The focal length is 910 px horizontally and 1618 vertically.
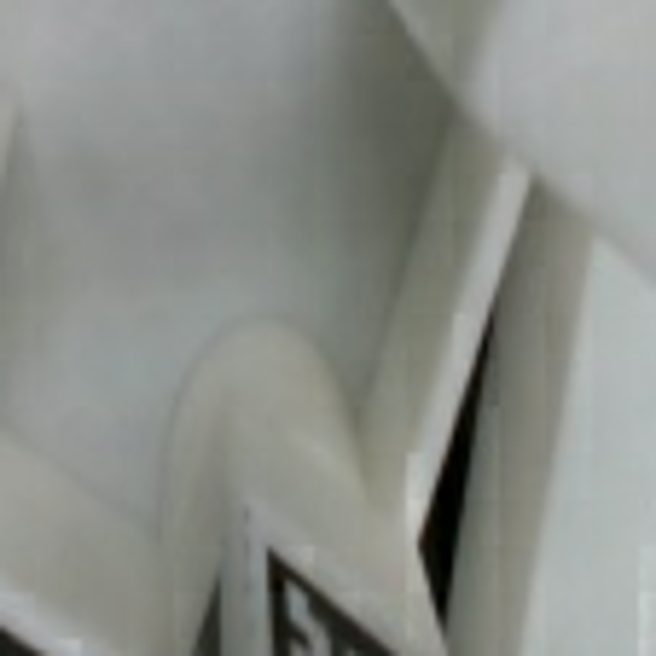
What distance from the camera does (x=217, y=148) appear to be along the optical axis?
14.5cm

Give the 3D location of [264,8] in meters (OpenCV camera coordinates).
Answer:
(-0.010, -0.028, 0.142)

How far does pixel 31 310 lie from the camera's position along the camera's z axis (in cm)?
14.6

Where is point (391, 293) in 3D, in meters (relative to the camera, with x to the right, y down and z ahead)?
(0.010, -0.003, 0.153)

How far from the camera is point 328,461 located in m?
0.130

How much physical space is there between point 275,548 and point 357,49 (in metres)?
0.055

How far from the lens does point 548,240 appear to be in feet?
0.458

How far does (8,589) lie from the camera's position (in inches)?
4.95

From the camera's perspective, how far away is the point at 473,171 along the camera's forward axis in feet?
0.420

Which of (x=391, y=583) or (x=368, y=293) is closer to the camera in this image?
(x=391, y=583)

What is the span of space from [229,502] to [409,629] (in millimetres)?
24

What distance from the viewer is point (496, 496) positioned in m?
0.149

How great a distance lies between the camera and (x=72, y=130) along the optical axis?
0.466ft

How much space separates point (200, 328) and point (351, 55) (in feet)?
0.116

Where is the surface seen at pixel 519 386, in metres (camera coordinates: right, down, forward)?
(0.029, 0.005, 0.144)

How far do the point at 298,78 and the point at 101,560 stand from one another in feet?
0.172

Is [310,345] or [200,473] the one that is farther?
[310,345]

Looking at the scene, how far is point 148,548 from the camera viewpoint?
0.146m

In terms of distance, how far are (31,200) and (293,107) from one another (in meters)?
0.043

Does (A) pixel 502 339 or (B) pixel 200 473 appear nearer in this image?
(B) pixel 200 473

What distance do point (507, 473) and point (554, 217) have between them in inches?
0.93
